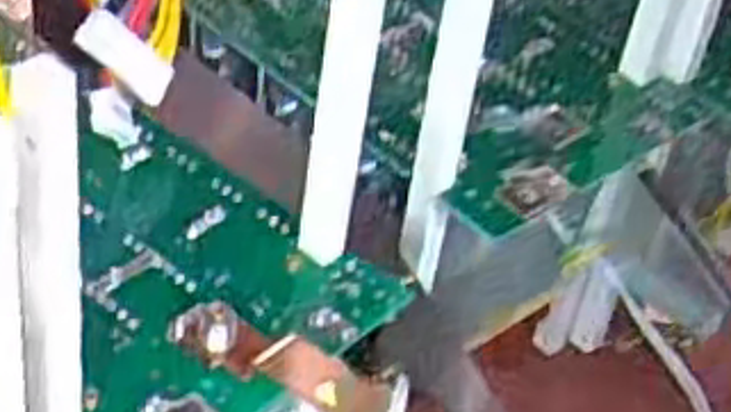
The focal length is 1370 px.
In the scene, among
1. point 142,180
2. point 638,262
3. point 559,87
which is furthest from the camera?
point 638,262

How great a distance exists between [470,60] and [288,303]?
0.350 feet

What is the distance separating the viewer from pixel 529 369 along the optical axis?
0.69 metres

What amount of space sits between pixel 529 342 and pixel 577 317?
0.096 ft

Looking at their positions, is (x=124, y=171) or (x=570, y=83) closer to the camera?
(x=124, y=171)

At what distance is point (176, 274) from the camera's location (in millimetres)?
455

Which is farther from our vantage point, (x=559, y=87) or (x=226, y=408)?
(x=559, y=87)

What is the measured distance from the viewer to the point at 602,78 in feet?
1.89

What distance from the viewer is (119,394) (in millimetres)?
409

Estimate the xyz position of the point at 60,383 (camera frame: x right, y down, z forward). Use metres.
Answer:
(-0.086, 0.050, 0.380)

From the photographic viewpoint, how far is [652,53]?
0.57 m

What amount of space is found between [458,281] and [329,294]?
149 mm

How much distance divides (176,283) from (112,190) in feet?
0.16

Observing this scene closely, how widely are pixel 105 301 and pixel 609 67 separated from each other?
0.831 ft

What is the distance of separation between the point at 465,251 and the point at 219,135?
202mm

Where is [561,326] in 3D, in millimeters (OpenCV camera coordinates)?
(96, 59, 683)

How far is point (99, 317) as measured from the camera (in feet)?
1.41

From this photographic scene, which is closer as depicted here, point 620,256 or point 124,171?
point 124,171

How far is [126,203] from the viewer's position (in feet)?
1.56

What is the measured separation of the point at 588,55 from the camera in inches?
23.23

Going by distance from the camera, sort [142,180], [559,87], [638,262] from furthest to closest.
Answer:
[638,262]
[559,87]
[142,180]

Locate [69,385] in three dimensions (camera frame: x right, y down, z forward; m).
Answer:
(-0.085, 0.052, 0.386)

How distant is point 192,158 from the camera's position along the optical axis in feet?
1.64
